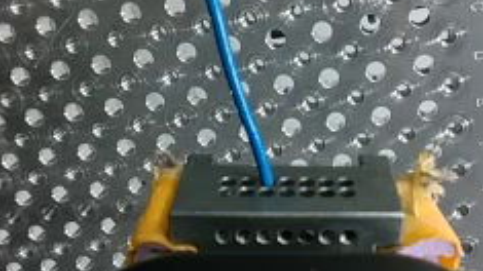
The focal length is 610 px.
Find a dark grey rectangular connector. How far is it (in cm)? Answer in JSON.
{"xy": [329, 210], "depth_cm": 11.3}
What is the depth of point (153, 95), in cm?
28.1
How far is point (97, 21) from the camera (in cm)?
27.0
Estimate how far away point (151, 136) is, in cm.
28.9
